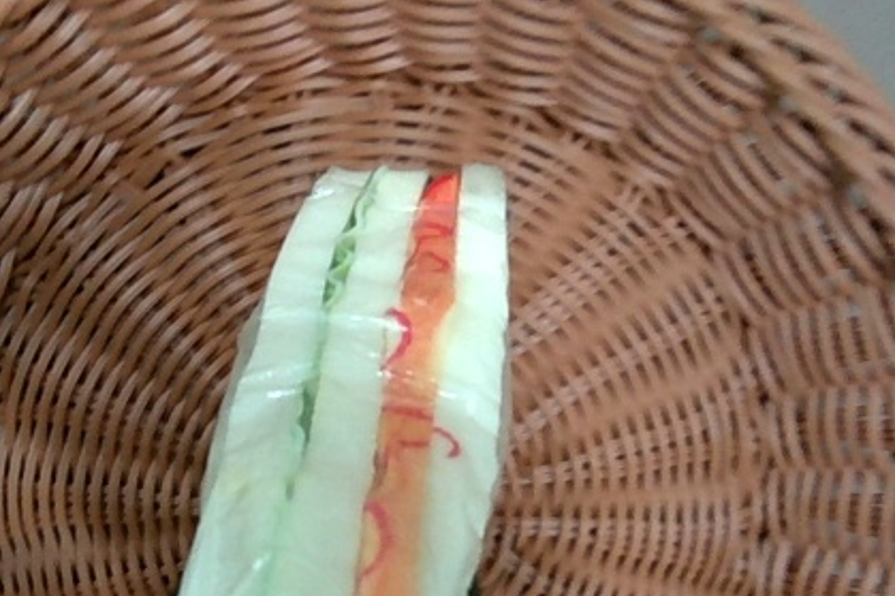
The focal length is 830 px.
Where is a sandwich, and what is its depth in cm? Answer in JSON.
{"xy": [370, 445], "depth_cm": 14.6}
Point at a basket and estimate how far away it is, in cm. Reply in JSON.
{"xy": [731, 359], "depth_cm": 22.5}
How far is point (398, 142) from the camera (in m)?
0.219
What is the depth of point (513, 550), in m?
0.229
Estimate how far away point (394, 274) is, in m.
0.177
